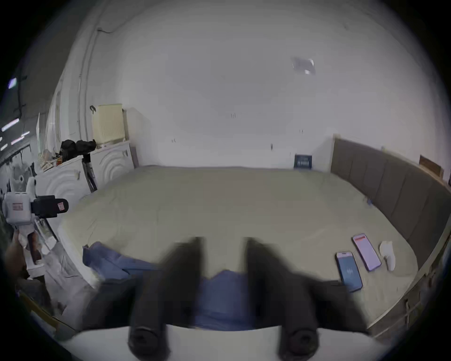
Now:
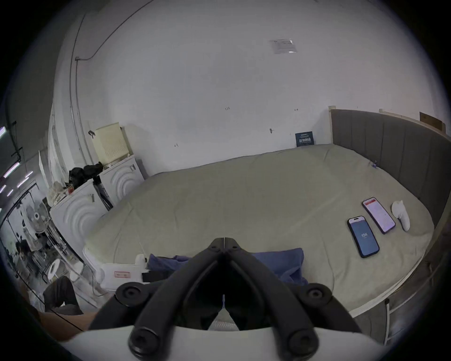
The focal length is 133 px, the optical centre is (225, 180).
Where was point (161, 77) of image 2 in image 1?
[175, 69]
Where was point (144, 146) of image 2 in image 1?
[141, 134]
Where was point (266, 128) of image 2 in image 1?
[267, 144]
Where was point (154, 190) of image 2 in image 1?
[141, 181]
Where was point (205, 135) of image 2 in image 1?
[205, 137]
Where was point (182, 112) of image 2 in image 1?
[187, 109]
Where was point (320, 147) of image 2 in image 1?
[317, 173]
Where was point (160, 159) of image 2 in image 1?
[155, 151]
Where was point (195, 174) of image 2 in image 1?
[187, 174]
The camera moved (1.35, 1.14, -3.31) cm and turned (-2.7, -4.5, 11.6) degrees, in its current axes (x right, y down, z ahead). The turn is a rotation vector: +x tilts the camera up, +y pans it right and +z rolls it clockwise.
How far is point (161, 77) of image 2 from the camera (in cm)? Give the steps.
Match in image 1: (175, 69)
Lens distortion: too large to triangulate
Depth by eye ≈ 101.5 cm
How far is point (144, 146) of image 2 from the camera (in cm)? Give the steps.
Match in image 1: (141, 134)
Lens distortion: too large to triangulate
Depth by eye ≈ 143.9 cm
